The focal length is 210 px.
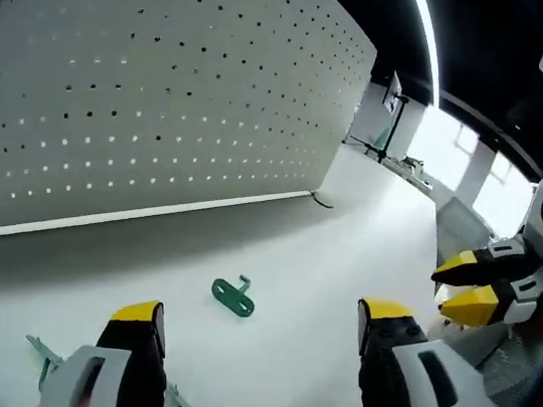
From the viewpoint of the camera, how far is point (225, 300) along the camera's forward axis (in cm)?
17.7

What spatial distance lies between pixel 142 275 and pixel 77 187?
118mm

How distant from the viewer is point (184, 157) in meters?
0.229

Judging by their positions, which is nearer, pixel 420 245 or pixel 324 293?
pixel 324 293

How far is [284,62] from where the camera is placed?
0.231 meters

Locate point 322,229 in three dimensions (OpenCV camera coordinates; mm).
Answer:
(89, 45, 364)

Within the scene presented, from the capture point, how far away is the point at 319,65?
0.268m

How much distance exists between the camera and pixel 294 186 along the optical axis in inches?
16.41

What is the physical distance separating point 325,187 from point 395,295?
351 mm

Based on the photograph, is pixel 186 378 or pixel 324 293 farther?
pixel 324 293

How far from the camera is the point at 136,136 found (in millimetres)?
175

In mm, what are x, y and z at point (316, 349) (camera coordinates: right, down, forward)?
(45, 138, 166)

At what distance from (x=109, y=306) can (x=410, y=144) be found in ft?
17.719

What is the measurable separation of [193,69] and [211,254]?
0.656 feet

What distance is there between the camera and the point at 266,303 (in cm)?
19.8

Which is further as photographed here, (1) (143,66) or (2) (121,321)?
(1) (143,66)

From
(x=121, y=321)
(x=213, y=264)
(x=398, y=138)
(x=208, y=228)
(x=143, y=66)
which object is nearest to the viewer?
(x=121, y=321)

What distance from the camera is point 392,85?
58.44 inches

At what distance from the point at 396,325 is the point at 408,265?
380 mm

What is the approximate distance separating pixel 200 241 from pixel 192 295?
7.7 centimetres

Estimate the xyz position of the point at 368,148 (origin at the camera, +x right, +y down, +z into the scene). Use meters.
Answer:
(0.939, -0.528, 1.855)

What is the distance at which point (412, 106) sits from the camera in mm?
3908

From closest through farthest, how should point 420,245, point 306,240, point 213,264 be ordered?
point 213,264
point 306,240
point 420,245
